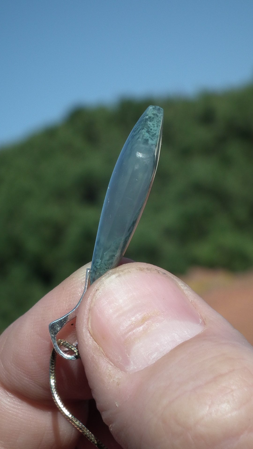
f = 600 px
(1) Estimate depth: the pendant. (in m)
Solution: 0.085 metres
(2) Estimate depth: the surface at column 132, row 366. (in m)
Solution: 0.080 metres
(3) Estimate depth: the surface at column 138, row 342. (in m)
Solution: 0.081 metres
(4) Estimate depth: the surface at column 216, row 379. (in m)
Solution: 0.072 metres
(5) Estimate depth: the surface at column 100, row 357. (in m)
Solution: 0.081 metres
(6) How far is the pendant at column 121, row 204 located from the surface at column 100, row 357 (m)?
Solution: 0.021 metres
